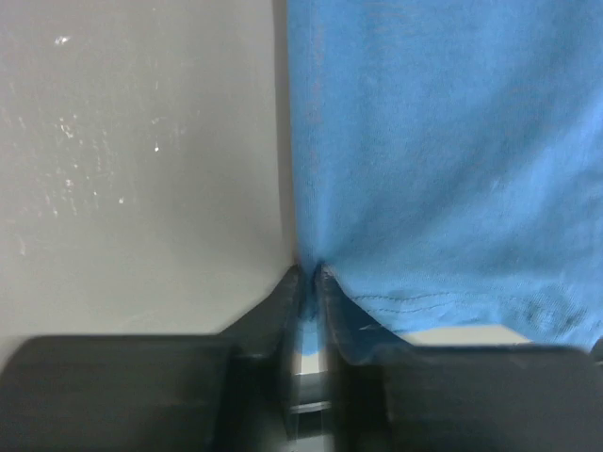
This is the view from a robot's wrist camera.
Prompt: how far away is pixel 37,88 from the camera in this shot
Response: Roughly 11.3 centimeters

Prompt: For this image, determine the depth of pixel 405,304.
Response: Roughly 16.1 centimeters

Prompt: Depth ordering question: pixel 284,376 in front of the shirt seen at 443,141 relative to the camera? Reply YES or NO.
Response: YES

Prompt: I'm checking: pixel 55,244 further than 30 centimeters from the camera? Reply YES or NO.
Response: NO

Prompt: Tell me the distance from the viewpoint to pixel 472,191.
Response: Roughly 14.3 centimeters

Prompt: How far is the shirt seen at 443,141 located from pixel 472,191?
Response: Roughly 2.4 centimeters

